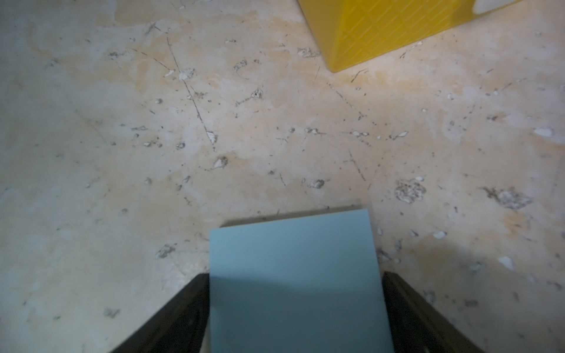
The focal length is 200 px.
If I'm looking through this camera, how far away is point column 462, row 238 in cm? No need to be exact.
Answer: Close to 10 cm.
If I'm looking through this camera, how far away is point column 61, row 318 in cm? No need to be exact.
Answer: Close to 9 cm.
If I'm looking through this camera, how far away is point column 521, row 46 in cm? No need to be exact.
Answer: Close to 12 cm.
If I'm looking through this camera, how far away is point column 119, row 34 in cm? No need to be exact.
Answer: Close to 13 cm.
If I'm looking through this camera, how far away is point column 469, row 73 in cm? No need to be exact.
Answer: Close to 12 cm.
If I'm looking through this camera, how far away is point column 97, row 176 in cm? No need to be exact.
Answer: Close to 11 cm.
